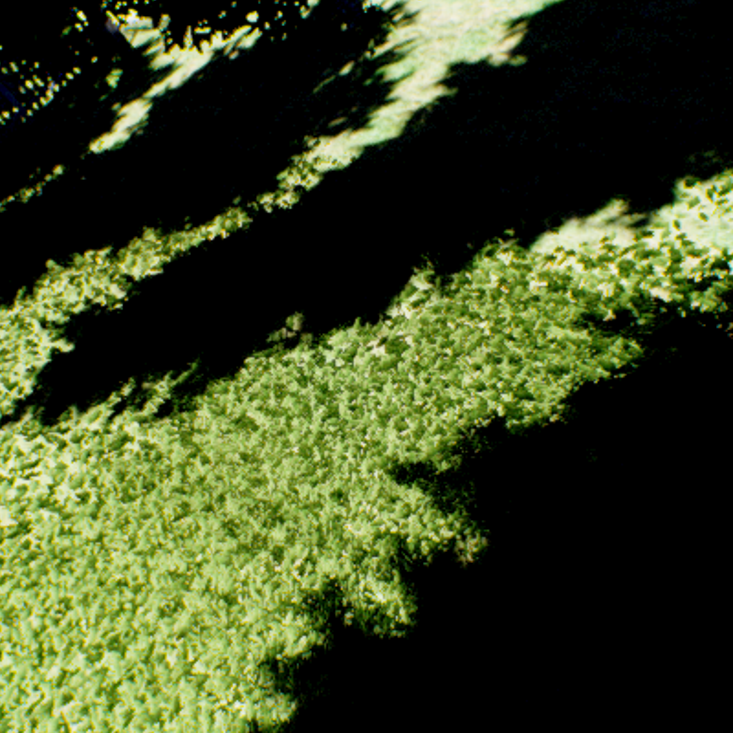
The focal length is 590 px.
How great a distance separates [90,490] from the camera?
4.91 meters

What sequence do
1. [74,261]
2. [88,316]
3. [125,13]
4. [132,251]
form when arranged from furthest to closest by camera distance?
[125,13], [74,261], [132,251], [88,316]

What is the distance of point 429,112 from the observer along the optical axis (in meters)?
7.05

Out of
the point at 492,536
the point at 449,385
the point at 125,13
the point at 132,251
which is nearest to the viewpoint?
the point at 492,536

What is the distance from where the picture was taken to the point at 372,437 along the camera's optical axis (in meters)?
4.23

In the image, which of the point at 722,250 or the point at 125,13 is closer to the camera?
the point at 722,250

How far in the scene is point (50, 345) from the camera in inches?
259

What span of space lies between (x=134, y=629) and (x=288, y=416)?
185cm

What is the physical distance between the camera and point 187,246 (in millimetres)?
6855

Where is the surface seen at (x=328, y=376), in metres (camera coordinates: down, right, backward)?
(0.09, -0.32, -4.72)

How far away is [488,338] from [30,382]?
16.3 ft

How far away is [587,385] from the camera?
3859 mm

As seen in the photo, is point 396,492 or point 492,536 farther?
point 396,492

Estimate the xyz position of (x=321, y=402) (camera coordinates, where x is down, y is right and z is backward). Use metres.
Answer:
(0.29, -0.37, -4.61)

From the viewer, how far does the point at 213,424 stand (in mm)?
4826

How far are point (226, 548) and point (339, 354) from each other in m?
1.77

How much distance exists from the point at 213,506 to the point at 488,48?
6.27m

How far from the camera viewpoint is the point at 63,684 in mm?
3785

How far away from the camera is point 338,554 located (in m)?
3.77

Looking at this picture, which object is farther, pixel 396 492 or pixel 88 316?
pixel 88 316

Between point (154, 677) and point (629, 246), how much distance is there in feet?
14.9

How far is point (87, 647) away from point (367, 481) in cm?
224

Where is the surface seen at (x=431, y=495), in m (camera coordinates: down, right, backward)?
(0.86, 0.42, -3.86)
